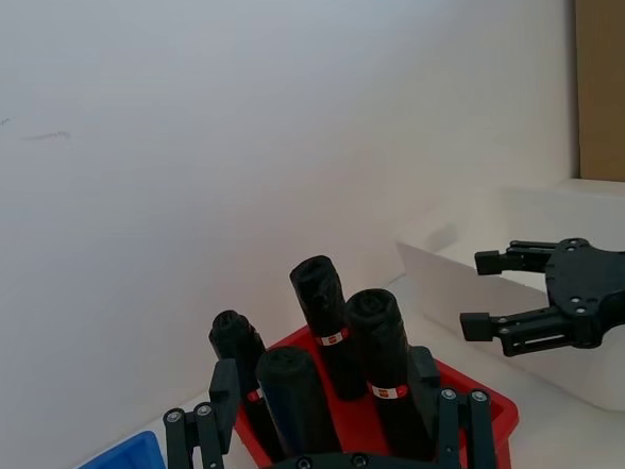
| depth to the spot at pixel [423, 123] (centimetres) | 63.8 |
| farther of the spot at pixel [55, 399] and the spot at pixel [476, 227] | spot at pixel [476, 227] |
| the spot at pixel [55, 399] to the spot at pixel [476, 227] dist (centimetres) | 57.6 |
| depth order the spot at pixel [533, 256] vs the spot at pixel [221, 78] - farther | spot at pixel [221, 78] |
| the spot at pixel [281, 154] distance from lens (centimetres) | 53.3 |
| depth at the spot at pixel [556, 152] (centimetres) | 81.4 |
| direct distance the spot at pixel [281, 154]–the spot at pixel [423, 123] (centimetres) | 24.4 |
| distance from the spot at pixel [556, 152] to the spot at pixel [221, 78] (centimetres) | 66.9 |
